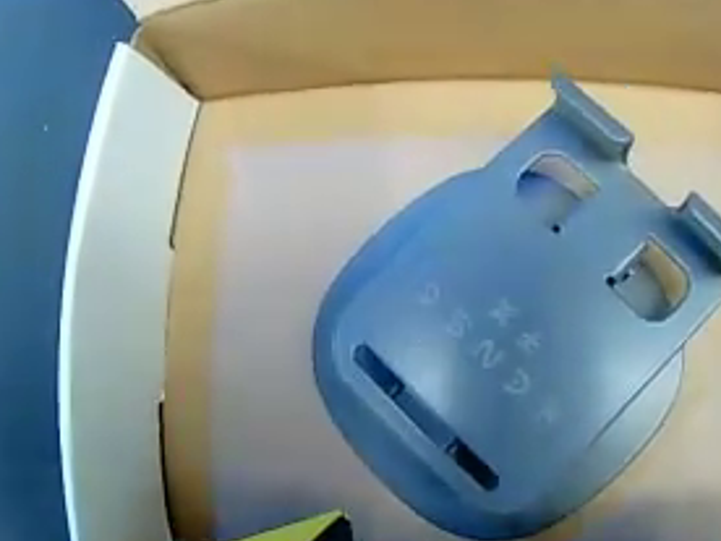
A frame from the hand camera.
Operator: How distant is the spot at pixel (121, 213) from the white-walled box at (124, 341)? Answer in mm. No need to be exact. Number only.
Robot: 35
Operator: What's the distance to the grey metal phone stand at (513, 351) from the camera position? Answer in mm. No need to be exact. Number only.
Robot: 104
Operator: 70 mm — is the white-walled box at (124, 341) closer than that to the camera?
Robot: nope
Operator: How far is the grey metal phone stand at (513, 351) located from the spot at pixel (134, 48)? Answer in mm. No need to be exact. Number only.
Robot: 129
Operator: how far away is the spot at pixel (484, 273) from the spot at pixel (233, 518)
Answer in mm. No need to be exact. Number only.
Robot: 98
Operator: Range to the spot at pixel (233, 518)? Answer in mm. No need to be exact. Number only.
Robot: 142
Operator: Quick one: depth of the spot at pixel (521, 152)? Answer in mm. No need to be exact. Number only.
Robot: 110
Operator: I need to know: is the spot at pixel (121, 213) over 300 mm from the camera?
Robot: nope
